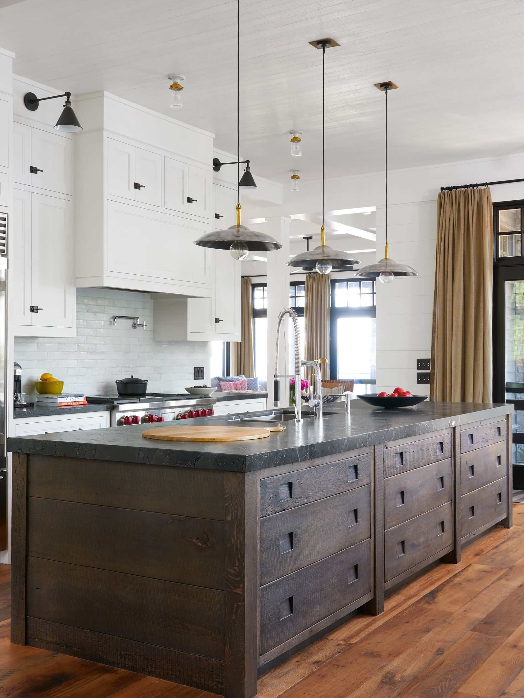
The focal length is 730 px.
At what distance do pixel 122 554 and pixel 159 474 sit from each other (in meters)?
0.33

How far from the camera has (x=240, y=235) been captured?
3.47m

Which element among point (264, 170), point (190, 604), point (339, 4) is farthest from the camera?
point (264, 170)

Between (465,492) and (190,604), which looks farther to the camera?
(465,492)

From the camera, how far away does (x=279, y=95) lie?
15.9 feet

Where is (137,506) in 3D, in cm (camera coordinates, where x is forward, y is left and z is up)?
(253, 43, -55)

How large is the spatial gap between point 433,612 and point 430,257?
13.3 ft

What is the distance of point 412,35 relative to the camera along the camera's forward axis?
398cm

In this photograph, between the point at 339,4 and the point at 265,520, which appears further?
the point at 339,4

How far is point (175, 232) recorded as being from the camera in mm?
5432

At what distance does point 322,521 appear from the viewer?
2.74 m

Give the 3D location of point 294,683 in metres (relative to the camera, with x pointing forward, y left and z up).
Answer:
(2.47, -0.11, -1.14)

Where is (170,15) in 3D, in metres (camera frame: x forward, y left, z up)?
(3.70, 0.47, 1.70)

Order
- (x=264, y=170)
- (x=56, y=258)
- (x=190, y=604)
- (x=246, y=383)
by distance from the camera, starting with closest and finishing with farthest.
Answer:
(x=190, y=604)
(x=56, y=258)
(x=264, y=170)
(x=246, y=383)

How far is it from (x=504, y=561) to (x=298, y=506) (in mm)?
2035

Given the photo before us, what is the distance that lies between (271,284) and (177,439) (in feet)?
16.3

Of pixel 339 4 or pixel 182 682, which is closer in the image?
pixel 182 682

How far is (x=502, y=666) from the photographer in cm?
264

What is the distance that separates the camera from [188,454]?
7.88 ft

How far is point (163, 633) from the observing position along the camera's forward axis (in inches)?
96.6

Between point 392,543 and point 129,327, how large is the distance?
3.13 meters

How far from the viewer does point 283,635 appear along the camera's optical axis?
8.19ft

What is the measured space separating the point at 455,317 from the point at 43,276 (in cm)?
354
